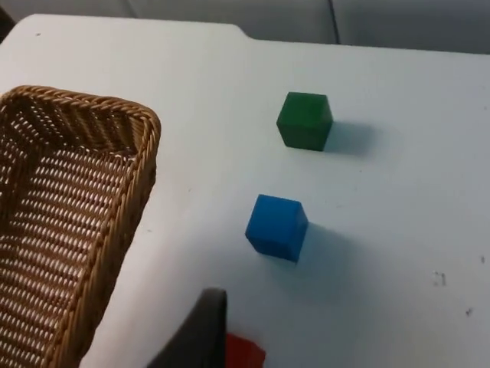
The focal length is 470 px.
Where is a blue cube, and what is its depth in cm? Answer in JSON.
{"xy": [278, 224], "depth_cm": 48.5}
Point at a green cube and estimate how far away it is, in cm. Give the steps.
Location: (305, 119)
Edges: (301, 148), (308, 93)
Span in the image = sqrt((308 - 301)**2 + (148 - 93)**2) = 55 px
Physical span ~ 6.7 cm
Distance = focal length * physical span / span in the image = 470 * 6.7 / 55 = 57.3 cm
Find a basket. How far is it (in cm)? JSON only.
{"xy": [79, 151], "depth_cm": 50.0}
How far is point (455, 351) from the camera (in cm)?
42.0
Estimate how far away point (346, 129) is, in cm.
58.5
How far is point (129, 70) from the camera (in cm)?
78.2
